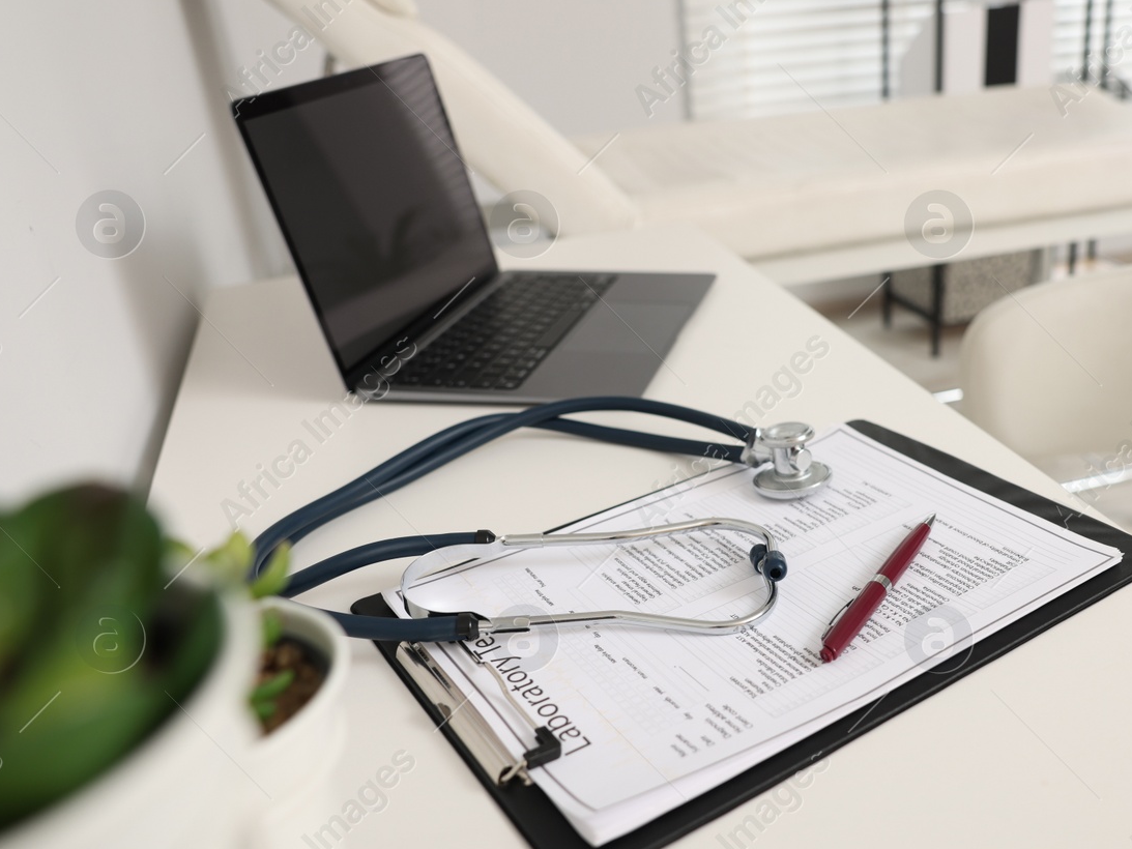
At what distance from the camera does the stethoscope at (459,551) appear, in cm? 61.6
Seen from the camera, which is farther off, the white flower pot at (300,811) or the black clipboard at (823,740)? black clipboard
